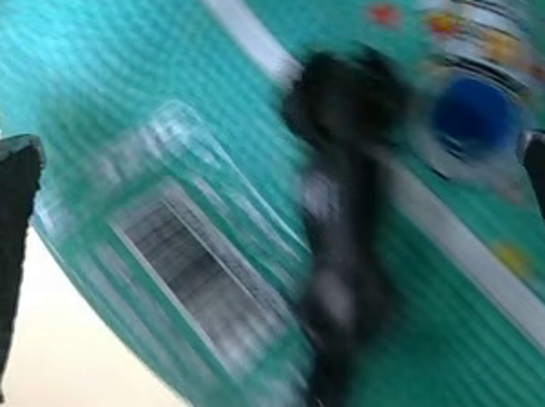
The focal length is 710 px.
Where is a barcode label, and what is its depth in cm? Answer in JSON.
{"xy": [232, 306], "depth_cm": 12.0}
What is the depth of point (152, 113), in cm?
12.7
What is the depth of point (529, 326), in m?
0.099
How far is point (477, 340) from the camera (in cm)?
10.2
